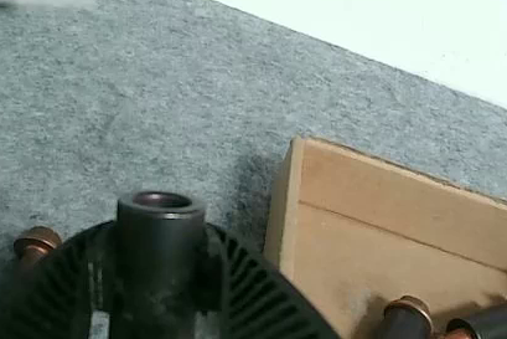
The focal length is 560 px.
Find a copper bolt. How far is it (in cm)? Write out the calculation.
Location: (39, 241)
Edges: (18, 257), (53, 229)
Apparent size = sqrt((53 - 18)**2 + (257 - 229)**2) = 45 px
Physical size ~ 1.8 cm
Depth = focal length * physical size / apparent size = 560 * 1.8 / 45 = 22.4 cm
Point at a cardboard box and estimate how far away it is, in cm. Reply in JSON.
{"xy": [366, 232], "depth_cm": 29.3}
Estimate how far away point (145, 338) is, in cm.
11.7
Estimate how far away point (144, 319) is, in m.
0.117
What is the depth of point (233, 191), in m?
0.294
